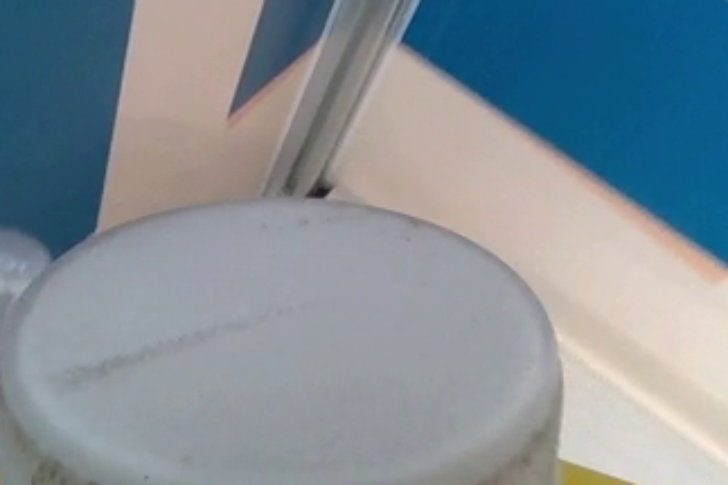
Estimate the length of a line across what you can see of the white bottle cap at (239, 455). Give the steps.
Real size: about 3.7 cm
Opposite edges: (3, 455), (555, 455)
Apparent size = 555 - 3 = 552 px
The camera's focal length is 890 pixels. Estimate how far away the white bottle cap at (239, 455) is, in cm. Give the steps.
Depth = focal length * real size / apparent size = 890 * 3.7 / 552 = 6.0 cm
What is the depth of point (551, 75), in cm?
52.4
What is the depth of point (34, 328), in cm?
6.4
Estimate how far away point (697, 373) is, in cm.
57.7
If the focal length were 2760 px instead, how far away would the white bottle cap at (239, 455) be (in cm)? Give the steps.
Depth = focal length * real size / apparent size = 2760 * 3.7 / 552 = 18.5 cm
